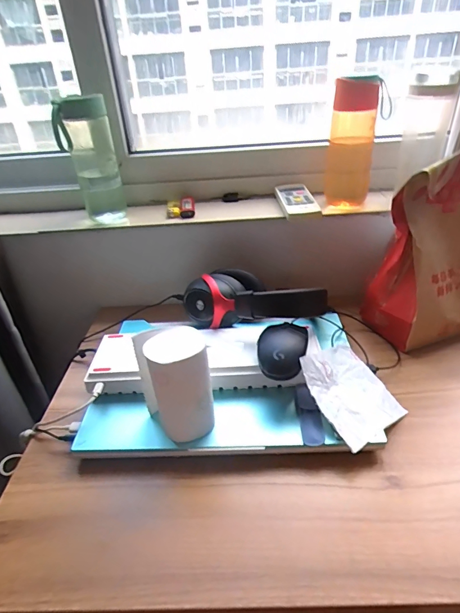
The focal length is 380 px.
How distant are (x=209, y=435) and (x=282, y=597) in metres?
0.167

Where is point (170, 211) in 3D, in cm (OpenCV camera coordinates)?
(-10.3, -16.5, 65.8)

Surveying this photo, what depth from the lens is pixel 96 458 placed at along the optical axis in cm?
43.6

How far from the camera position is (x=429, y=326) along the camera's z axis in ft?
1.818

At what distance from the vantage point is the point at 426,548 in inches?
13.82

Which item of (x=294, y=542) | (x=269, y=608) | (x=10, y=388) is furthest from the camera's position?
(x=10, y=388)

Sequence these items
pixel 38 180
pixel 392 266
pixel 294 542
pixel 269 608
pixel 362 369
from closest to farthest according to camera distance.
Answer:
pixel 269 608 < pixel 294 542 < pixel 362 369 < pixel 392 266 < pixel 38 180

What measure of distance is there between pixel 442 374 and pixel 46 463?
0.531m

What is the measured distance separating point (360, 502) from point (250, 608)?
14.8 centimetres

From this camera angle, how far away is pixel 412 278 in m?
0.534

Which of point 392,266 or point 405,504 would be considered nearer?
point 405,504

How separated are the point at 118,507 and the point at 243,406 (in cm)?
17.8

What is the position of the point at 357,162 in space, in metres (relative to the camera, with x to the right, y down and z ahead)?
(0.206, -0.232, 0.614)

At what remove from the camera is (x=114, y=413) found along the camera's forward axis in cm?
47.9

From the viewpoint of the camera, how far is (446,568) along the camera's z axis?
0.335m

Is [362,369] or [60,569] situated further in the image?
[362,369]

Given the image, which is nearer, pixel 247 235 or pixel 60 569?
pixel 60 569

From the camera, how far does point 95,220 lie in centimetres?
67.7

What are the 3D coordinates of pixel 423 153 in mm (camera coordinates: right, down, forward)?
(309, -244, 607)

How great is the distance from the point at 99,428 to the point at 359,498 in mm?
302

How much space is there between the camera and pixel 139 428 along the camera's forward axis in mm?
454

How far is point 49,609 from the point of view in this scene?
0.324 metres

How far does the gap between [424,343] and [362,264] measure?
0.559 feet
